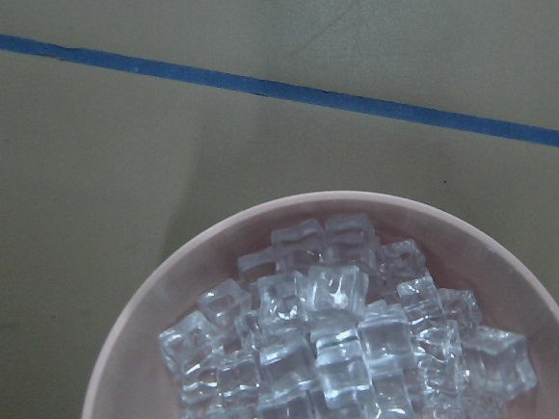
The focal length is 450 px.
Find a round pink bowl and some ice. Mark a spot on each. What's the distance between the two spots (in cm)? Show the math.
Round pink bowl: pixel (130, 385), depth ≈ 19.7 cm
Ice: pixel (503, 375), depth ≈ 20.5 cm
Gap across the image ≈ 16.9 cm
Depth gap = 20.5 - 19.7 = 0.8 cm
Distance = √(gap across the image² + depth gap²) = √(16.9² + 0.8²) = 16.9 cm
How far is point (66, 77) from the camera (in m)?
0.279
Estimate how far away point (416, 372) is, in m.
0.213
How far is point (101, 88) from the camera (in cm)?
27.9
